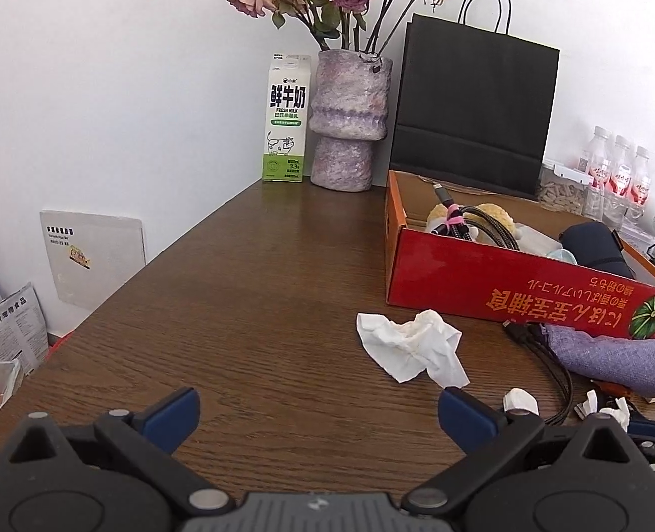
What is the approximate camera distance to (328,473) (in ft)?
0.544

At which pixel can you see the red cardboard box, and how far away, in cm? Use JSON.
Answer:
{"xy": [523, 283], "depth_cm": 28.2}

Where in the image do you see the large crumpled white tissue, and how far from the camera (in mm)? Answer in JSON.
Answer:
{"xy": [410, 345], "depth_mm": 238}

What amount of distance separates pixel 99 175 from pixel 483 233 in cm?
89.2

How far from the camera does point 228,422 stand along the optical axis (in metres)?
0.188

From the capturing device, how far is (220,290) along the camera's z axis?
31.1 cm

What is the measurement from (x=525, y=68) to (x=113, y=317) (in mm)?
645

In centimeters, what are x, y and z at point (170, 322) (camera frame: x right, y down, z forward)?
(-11.8, 4.1, 26.3)

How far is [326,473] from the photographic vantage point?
16.6 cm

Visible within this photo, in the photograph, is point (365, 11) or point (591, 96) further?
point (591, 96)

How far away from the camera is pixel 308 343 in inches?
10.23

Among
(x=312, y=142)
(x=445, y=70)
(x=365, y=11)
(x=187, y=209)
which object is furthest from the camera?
(x=187, y=209)

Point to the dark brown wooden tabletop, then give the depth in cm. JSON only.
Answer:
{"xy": [232, 302], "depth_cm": 29.6}

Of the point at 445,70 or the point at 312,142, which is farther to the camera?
the point at 312,142

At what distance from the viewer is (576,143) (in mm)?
604

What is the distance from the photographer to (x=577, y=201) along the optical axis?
1.806ft

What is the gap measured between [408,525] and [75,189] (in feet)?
3.585

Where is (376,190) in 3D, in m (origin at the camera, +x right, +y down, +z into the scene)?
(0.086, -0.134, 0.653)

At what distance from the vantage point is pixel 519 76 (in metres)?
0.490

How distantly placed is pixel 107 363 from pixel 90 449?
164 millimetres
